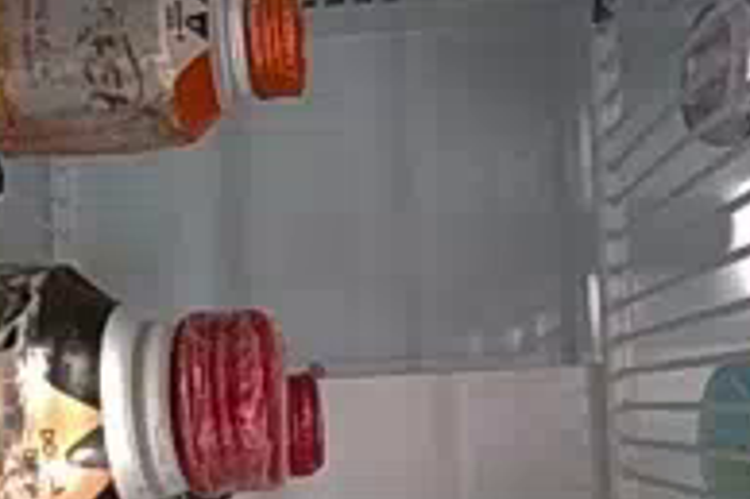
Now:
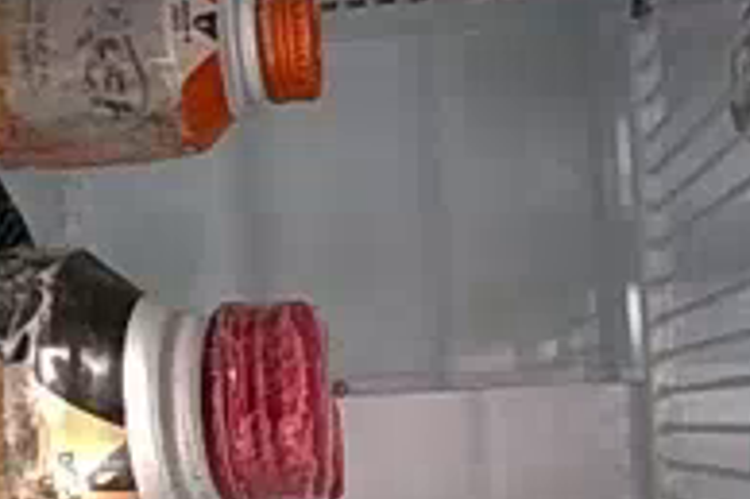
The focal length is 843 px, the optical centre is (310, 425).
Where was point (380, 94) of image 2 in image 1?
[356, 89]
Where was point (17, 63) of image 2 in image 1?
[19, 57]
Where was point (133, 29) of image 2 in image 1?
[129, 27]
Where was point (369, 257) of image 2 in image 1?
[344, 244]
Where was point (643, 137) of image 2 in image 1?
[603, 133]
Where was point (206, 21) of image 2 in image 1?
[198, 20]
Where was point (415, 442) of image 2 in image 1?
[388, 421]
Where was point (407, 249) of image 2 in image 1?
[381, 237]
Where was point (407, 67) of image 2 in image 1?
[382, 63]
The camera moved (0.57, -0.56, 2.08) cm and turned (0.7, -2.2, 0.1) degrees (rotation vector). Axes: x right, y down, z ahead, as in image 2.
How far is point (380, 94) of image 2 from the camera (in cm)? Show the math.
Match in image 1: (356, 89)
Lens distortion: small
Corrected for the turn = (356, 89) rotated by (-0.7, 2.2, -0.1) degrees = (388, 100)
Disparity in x = 388 - 380 = 8 px, too small to triangulate
Estimated depth: about 42.7 cm
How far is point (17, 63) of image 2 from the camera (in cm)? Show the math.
Match in image 1: (19, 57)
Lens distortion: small
Corrected for the turn = (19, 57) rotated by (-0.7, 2.2, -0.1) degrees = (56, 74)
Disparity in x = 56 - 17 = 39 px
Pixels from centre = 56 - 310 = -254 px
Depth = (focal length * move right - pixels from centre * move ahead) / disparity = (843 * 0.57 - (-254) * 2.08) / 39 = (480.51 - (-528.32)) / 39 = 1008.83 / 39 = 25.9 cm
